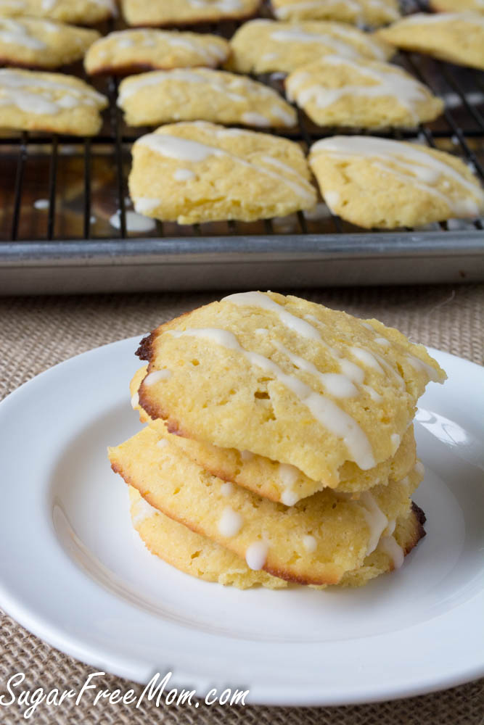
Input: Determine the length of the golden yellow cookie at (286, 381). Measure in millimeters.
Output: 69mm
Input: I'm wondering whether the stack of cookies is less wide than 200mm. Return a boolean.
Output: true
